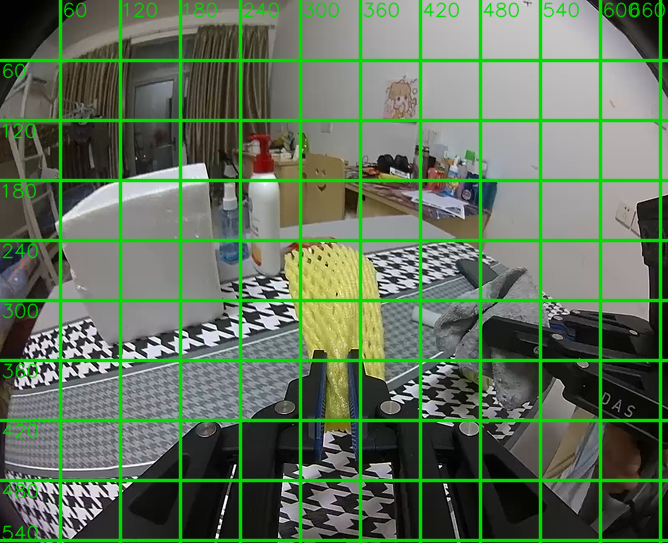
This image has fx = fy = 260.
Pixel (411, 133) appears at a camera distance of 51.0 in.
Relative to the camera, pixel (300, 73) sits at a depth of 81.0 in.
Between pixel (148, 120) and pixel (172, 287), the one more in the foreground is pixel (172, 287).
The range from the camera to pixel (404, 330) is 11.6 in.
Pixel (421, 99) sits 44.6 in from the camera.
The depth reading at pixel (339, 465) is 6.3 in.
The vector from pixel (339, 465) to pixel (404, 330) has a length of 7.0 in.
